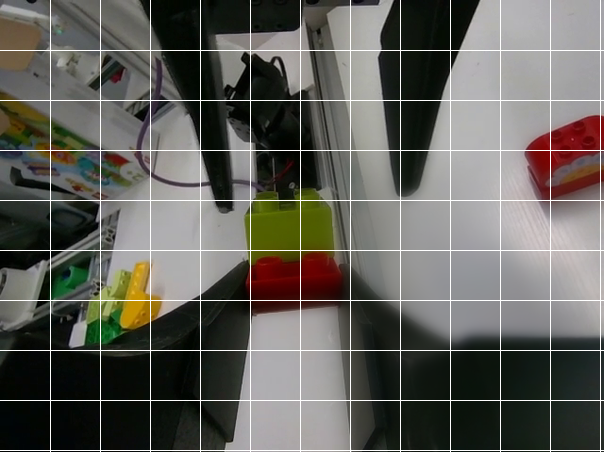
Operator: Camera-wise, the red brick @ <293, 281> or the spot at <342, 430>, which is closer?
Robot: red brick @ <293, 281>
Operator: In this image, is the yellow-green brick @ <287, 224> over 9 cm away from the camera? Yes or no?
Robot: Yes
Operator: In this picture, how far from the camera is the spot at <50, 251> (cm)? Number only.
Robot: 288.6
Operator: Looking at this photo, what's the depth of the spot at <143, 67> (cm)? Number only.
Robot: 63.9
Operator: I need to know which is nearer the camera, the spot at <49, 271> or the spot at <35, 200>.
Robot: spot at <49, 271>
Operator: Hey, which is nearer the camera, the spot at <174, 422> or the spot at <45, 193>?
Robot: spot at <174, 422>
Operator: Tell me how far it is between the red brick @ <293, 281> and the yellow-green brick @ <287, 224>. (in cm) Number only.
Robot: 2.2
